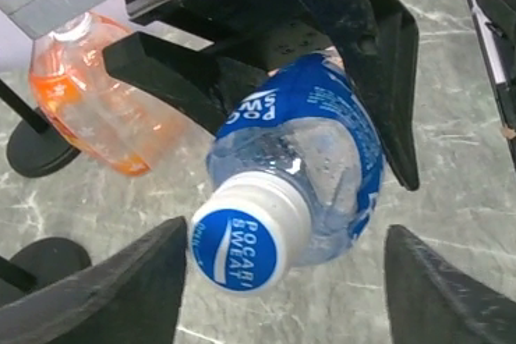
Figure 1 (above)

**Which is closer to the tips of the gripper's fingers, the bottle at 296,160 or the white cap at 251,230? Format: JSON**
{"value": "white cap"}

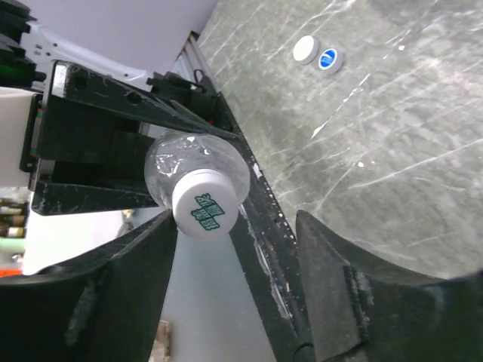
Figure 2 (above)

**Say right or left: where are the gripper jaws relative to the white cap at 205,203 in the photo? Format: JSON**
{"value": "right"}

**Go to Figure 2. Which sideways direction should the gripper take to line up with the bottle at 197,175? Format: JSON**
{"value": "left"}

